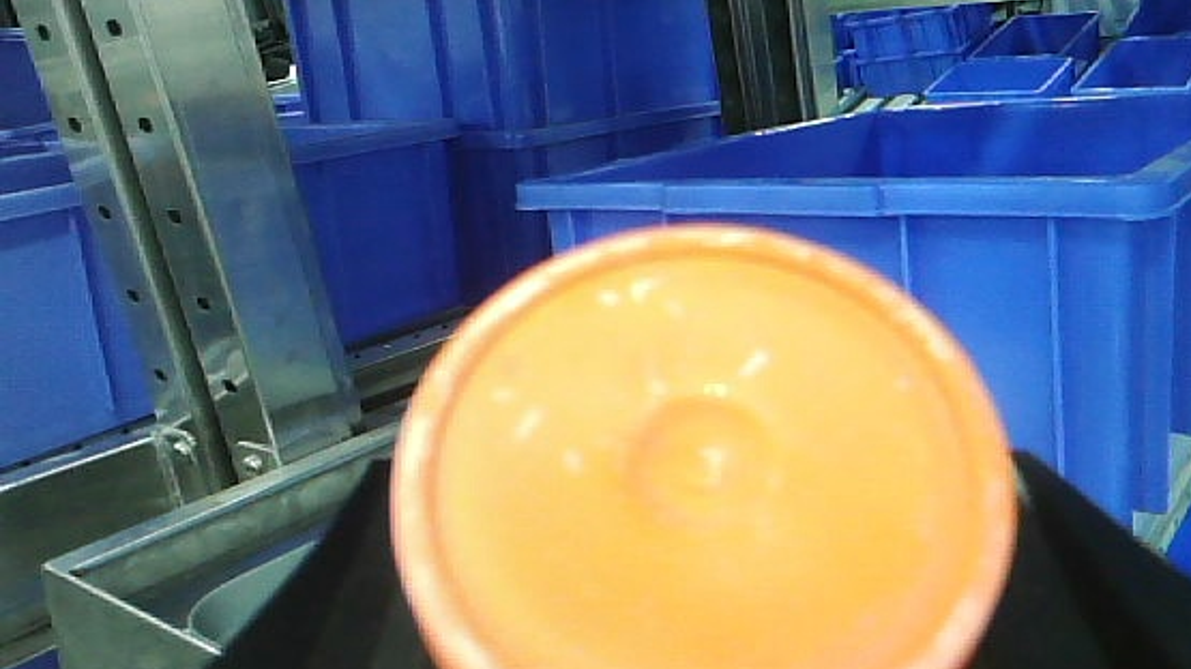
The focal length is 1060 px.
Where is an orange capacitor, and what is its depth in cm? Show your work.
Location: (707, 489)
Edges: (391, 506), (1018, 506)
Apparent size = 1018 - 391 = 627 px
True size ≈ 5.0 cm
Distance from the camera = focal length * true size / apparent size = 1060 * 5.0 / 627 = 8.5 cm
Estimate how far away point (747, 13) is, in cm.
100.5
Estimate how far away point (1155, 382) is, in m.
0.483
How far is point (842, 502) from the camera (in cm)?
8.5
